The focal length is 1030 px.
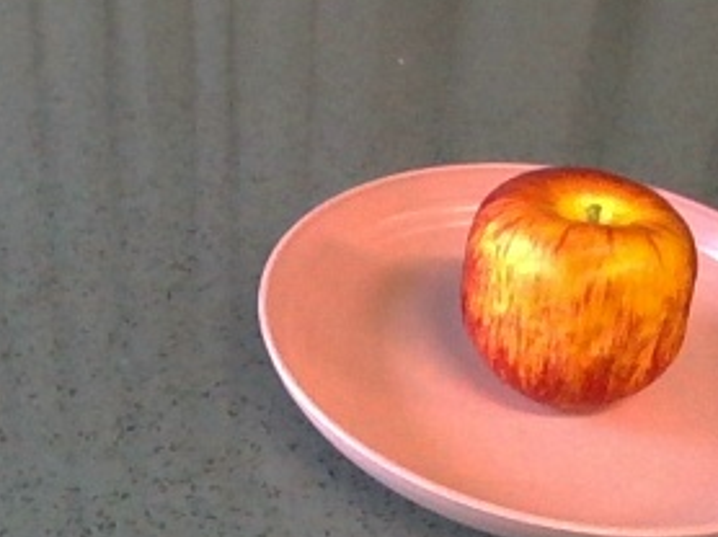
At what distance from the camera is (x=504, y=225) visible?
31.2cm

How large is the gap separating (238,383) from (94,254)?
99 millimetres

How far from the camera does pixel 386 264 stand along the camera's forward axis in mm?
391

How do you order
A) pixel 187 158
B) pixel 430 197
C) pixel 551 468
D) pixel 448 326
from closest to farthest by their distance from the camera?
pixel 551 468
pixel 448 326
pixel 430 197
pixel 187 158

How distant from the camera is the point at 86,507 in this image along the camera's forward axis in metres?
0.29

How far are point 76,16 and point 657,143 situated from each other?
35.8 cm

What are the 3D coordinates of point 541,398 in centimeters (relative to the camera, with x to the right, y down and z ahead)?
(5.5, 3.9, 32.2)

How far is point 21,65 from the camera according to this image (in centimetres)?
56.5

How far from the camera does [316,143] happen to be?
0.50m

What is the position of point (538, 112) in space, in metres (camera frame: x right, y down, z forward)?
(0.093, -0.082, 0.541)

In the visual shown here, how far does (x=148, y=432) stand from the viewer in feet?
1.05

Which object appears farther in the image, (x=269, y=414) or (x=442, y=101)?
(x=442, y=101)

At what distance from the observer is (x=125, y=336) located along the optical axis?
36.0 centimetres

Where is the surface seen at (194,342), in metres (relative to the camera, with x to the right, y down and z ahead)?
(-0.057, 0.025, 0.359)

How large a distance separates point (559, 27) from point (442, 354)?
362mm

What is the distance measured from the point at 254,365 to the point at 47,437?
0.07m

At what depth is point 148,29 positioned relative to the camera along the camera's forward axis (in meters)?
0.62

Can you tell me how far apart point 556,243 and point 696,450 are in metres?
0.08

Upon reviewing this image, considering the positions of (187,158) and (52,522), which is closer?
(52,522)

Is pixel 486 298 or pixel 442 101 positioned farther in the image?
pixel 442 101

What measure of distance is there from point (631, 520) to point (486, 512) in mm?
55

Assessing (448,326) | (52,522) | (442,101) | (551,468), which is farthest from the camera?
(442,101)

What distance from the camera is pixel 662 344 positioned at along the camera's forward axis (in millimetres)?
309
